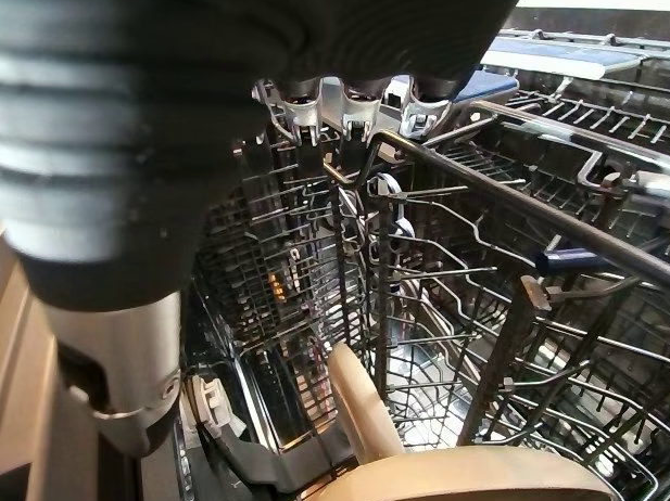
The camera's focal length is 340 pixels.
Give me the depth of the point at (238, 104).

5.5 centimetres

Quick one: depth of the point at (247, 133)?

6.2 centimetres

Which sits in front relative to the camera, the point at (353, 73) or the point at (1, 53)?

the point at (1, 53)

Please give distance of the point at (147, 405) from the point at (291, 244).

42.5 centimetres

